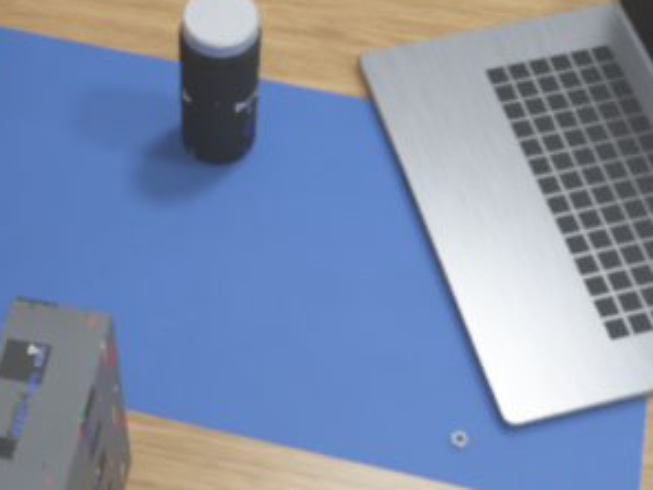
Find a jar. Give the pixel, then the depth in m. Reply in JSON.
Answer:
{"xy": [219, 76], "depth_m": 0.925}

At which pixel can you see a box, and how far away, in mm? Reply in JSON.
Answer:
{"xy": [43, 475], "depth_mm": 647}

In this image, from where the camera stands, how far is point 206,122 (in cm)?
97.3

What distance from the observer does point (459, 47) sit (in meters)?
1.095

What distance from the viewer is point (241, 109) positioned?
38.07 inches

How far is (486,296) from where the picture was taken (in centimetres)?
96.8

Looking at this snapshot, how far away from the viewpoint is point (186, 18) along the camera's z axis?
910mm

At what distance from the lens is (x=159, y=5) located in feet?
3.646
